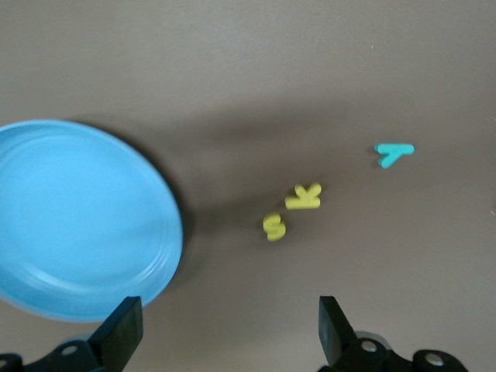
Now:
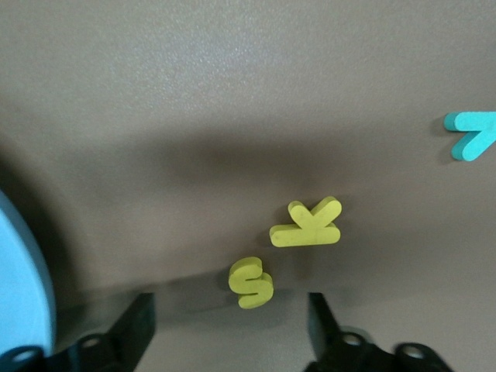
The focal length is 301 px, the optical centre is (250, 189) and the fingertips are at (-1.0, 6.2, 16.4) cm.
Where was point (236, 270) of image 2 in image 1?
[267, 219]
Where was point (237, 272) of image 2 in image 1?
[268, 220]
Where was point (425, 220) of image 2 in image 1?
[364, 198]
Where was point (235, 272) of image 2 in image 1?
[267, 220]
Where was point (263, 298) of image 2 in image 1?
[280, 235]
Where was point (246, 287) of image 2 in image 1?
[272, 229]
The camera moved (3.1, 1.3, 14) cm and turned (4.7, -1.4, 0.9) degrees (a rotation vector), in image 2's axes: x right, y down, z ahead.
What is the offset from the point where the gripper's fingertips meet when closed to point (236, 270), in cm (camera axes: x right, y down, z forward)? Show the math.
Same point in image 1: (267, 219)
Lens distortion: small
With the camera's turn undone = (267, 219) rotated by (-4.7, 1.4, -0.9) degrees = (275, 244)
Disparity in x = 275 − 236 = 39 px
Pixels from centre = 275 − 250 = 25 px
Depth = (focal length × move right − pixels from centre × move ahead) / disparity = (301 × 3.1 − 25 × 14) / 39 = (933.1 − 350) / 39 = 583.1 / 39 = 15.0 cm
Right of the camera = (x − centre x) × depth / focal length = (236 − 250) × 15.0 / 301 = -0.7 cm
Down from the camera = (y − centre y) × depth / focal length = (270 − 189) × 15.0 / 301 = 4.0 cm
From the fingertips = (right, down, depth) − fingertips = (-0.7, 4.0, 15.0) − (-1.0, 6.2, 16.4) = (0.3, -2.2, -1.4) cm
Would closing now pinch that exact spot? no
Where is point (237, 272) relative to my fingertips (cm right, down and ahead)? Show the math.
Same point in image 1: (268, 220)
Lens distortion: small
With the camera's turn undone = (268, 220) rotated by (-4.7, 1.4, -0.9) degrees = (276, 245)
Disparity in x = 276 − 237 = 39 px
Pixels from centre = 276 − 250 = 26 px
Depth = (focal length × move right − pixels from centre × move ahead) / disparity = (301 × 3.1 − 26 × 14) / 39 = (933.1 − 364) / 39 = 569.1 / 39 = 14.6 cm
Right of the camera = (x − centre x) × depth / focal length = (237 − 250) × 14.6 / 301 = -0.6 cm
Down from the camera = (y − centre y) × depth / focal length = (272 − 189) × 14.6 / 301 = 4.0 cm
From the fingertips = (right, down, depth) − fingertips = (-0.6, 4.0, 14.6) − (-1.0, 6.2, 16.4) = (0.4, -2.2, -1.8) cm
Would closing now pinch that exact spot? no
